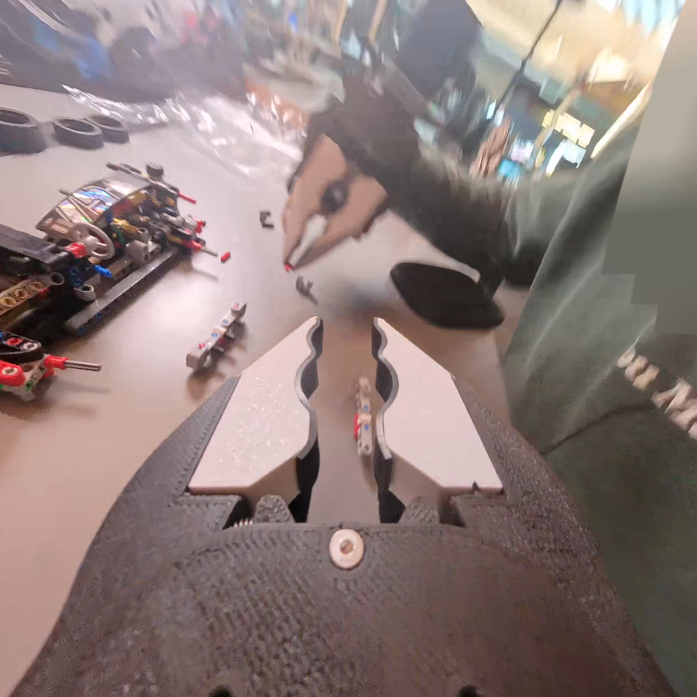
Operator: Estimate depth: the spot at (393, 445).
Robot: Around 73 millimetres
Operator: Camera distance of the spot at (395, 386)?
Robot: Around 92 millimetres
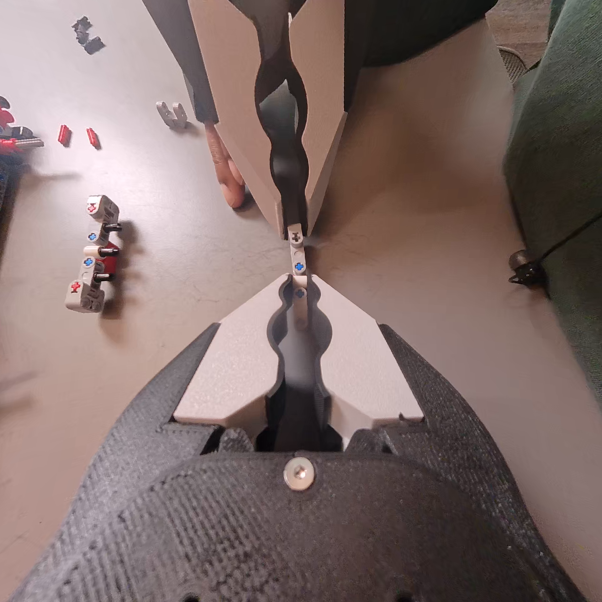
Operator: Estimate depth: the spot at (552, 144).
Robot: Around 142 millimetres
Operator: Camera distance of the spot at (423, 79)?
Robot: Around 204 millimetres
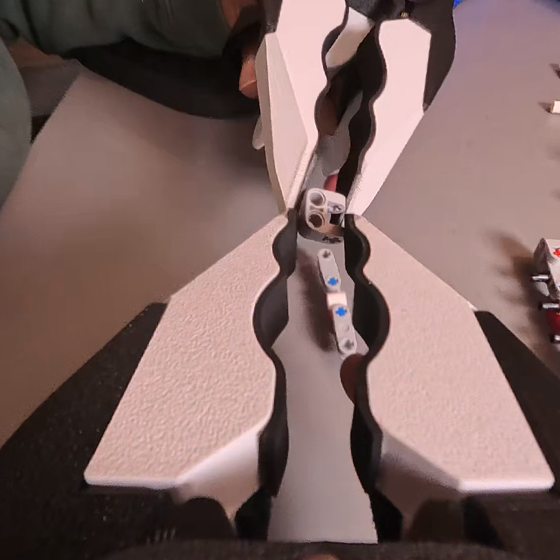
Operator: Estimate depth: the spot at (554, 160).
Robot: Around 266 millimetres
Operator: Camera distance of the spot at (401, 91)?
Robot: Around 174 millimetres
